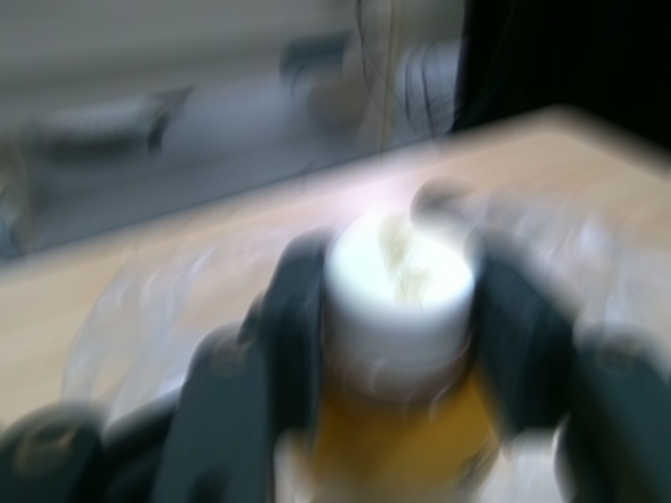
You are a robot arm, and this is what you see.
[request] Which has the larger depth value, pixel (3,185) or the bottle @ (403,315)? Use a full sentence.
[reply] In terms of distance to the camera, between pixel (3,185) and the bottle @ (403,315) the larger belongs to pixel (3,185).
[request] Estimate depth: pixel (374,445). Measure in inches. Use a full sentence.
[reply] From the lens, pixel (374,445) is about 3.4 in away.
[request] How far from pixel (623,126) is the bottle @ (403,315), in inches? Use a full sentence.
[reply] Measured point to point, the bottle @ (403,315) and pixel (623,126) are 58.5 in apart.
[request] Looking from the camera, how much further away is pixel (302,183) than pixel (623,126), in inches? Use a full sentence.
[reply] The offset in depth of pixel (302,183) relative to pixel (623,126) is 10.6 in.
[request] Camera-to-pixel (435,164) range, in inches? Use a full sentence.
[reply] From the lens, pixel (435,164) is about 17.6 in away.
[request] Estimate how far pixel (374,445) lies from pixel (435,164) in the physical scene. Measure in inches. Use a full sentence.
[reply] Between pixel (435,164) and pixel (374,445), the distance is 15.5 in.
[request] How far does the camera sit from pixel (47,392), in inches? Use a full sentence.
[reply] Along the camera's viewing axis, pixel (47,392) is 10.0 in out.
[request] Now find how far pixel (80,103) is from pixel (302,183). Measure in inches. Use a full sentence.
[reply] The real-world distance between pixel (302,183) and pixel (80,103) is approximately 26.3 in.
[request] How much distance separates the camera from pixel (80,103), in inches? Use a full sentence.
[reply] The estimated depth of pixel (80,103) from the camera is 45.7 in.
